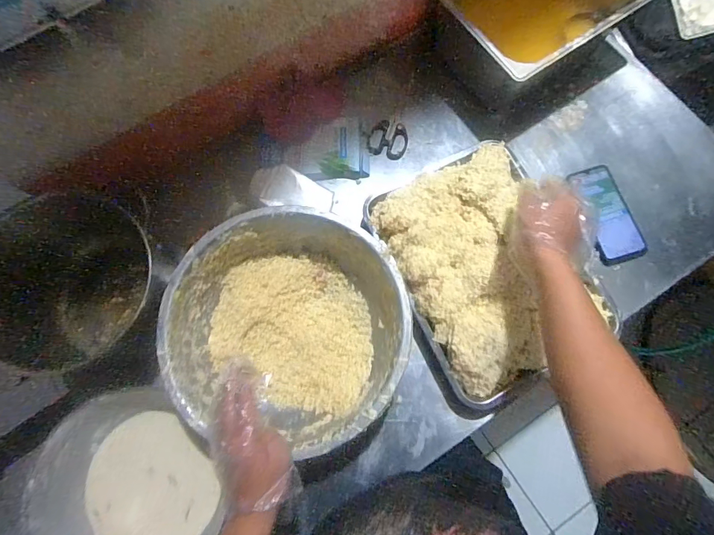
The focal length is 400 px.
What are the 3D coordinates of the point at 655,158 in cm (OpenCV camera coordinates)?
(53.2, -19.5, 72.1)

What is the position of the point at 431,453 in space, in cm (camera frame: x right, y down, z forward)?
(11.5, 28.7, 62.5)

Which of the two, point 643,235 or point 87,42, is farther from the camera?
point 643,235

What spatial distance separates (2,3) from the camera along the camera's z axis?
1.328 feet

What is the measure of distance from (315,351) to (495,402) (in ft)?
0.920

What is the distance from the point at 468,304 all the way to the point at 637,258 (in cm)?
32.0

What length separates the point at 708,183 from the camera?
699 millimetres

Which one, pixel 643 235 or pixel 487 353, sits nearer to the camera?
pixel 487 353

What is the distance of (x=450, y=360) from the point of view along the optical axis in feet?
1.971

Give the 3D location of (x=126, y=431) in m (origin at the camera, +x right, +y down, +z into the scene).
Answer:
(-0.349, 0.249, 0.613)

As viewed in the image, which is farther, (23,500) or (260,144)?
(260,144)

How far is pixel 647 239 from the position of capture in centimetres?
69.6

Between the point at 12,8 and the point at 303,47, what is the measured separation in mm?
377

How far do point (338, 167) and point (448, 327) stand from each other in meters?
0.337

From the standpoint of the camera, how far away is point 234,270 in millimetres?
651

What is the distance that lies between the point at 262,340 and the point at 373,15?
1.914ft

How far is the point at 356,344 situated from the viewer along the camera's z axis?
0.651 metres

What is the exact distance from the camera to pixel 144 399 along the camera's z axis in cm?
63.1

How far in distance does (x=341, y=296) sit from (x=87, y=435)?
16.44 inches

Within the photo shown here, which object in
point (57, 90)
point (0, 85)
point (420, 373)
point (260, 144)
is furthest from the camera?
point (260, 144)

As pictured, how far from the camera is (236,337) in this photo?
642mm

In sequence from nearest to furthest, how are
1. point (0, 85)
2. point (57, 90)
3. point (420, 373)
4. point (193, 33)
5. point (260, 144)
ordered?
point (0, 85)
point (57, 90)
point (193, 33)
point (420, 373)
point (260, 144)

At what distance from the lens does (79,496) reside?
568mm
